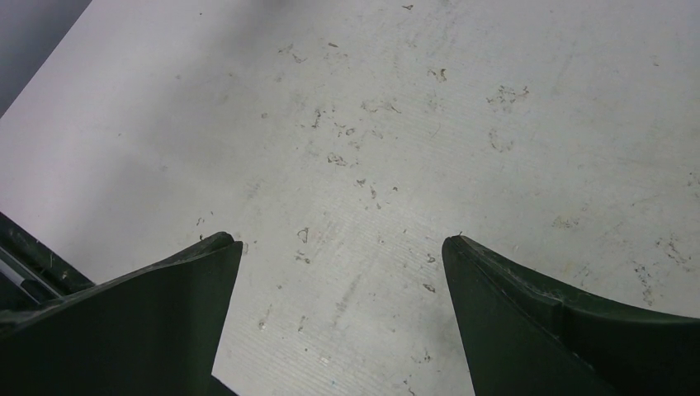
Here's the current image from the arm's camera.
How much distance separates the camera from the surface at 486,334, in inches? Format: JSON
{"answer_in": 4.2}
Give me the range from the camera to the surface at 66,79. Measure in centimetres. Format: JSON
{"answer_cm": 47.7}
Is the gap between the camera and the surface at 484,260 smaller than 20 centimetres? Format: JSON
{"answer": true}
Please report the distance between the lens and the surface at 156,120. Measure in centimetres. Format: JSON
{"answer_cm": 42.0}
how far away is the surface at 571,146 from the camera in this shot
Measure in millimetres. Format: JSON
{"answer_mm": 308}
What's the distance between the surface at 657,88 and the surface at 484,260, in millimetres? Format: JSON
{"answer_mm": 321}
